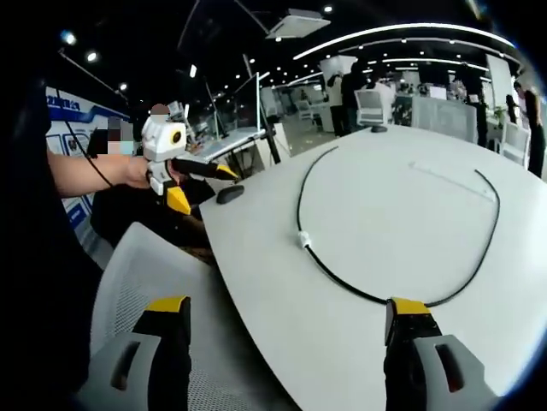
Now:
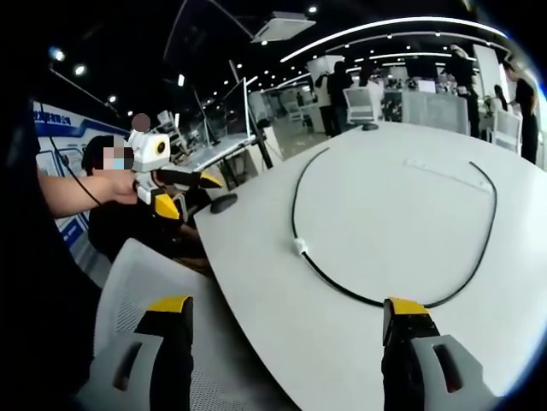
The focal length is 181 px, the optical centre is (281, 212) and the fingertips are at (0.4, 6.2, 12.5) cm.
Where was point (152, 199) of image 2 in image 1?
[164, 191]
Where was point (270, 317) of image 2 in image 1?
[272, 310]
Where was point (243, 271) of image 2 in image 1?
[246, 262]
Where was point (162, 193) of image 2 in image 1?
[174, 185]
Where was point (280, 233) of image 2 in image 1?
[285, 226]
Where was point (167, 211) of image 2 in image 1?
[177, 205]
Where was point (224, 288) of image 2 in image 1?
[226, 281]
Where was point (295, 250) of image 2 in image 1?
[298, 243]
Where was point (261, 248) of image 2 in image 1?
[266, 240]
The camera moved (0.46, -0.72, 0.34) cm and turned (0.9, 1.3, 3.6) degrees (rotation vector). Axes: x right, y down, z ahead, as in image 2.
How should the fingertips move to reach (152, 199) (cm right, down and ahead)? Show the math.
Same point in image 1: (164, 191)
Lens distortion: too large to triangulate
Depth by eye: about 21.0 cm
Right of the camera: about -18.4 cm
Down from the camera: about -2.0 cm
Offset = (right, down, depth) - fingertips = (-18.4, -2.0, 21.0) - (0.4, 6.2, 12.5) = (-18.8, -8.2, 8.5) cm
Would closing now pinch that exact spot? no
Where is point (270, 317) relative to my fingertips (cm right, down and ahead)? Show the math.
Same point in image 1: (272, 310)
Lens distortion: too large to triangulate
Depth by eye: about 22.8 cm
Right of the camera: about -1.6 cm
Down from the camera: about 14.9 cm
Offset = (right, down, depth) - fingertips = (-1.6, 14.9, 22.8) - (0.4, 6.2, 12.5) = (-2.0, 8.7, 10.3) cm
Would closing now pinch that exact spot? no
